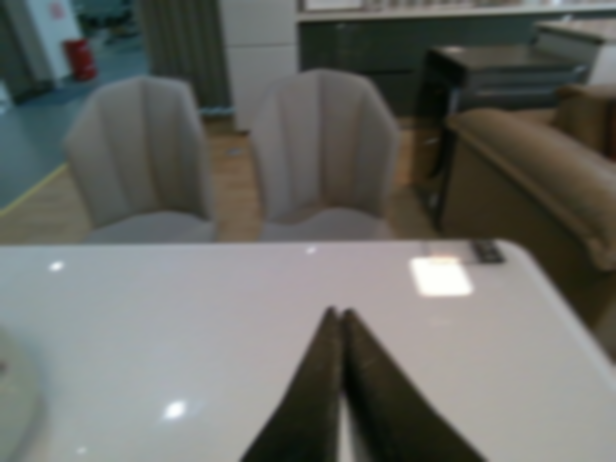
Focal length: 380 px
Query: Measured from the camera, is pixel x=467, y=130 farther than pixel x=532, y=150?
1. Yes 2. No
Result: 1
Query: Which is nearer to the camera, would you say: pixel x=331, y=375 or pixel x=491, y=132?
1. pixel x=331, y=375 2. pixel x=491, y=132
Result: 1
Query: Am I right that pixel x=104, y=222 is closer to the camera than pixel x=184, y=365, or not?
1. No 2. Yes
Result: 1
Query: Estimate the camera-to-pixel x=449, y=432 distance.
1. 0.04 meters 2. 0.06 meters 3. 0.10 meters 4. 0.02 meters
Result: 2
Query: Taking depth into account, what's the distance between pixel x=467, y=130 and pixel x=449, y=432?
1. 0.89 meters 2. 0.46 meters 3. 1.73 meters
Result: 3
